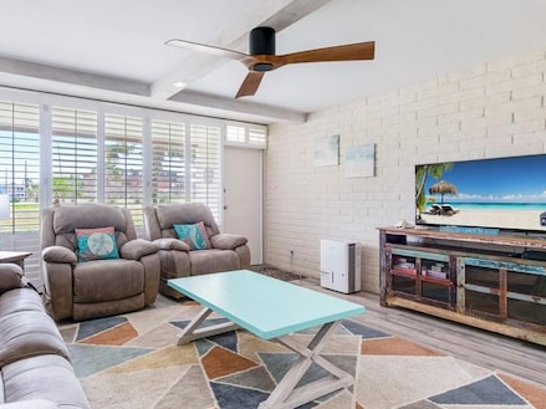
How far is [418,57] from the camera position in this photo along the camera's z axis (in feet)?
11.2

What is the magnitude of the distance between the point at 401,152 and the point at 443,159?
0.46 meters

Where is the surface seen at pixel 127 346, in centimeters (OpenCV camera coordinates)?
(-107, 103, 266)

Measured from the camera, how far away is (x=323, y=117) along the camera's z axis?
5.18 meters

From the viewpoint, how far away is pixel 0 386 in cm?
129

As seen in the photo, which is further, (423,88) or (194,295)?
(423,88)

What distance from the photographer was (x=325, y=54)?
2.32 m

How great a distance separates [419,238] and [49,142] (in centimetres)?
403

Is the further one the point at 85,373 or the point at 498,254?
the point at 498,254

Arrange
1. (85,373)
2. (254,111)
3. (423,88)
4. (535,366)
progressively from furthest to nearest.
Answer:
1. (254,111)
2. (423,88)
3. (535,366)
4. (85,373)

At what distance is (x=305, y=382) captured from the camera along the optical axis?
233 centimetres

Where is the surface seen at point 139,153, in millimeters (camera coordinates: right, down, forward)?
(-1706, -652, 4564)

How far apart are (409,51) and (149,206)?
3.17m

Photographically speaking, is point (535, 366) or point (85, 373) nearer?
point (85, 373)

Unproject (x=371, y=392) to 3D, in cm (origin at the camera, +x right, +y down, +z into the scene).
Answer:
(54, 106, 227)

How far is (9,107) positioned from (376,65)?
374cm

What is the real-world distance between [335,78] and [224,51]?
6.28 feet

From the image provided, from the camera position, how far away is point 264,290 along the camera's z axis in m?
2.67

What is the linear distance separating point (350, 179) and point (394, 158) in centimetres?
64

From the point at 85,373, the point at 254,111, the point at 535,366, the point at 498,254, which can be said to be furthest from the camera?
the point at 254,111

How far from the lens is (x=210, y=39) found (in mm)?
2810

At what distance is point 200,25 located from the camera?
2644mm

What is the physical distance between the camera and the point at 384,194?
4443mm
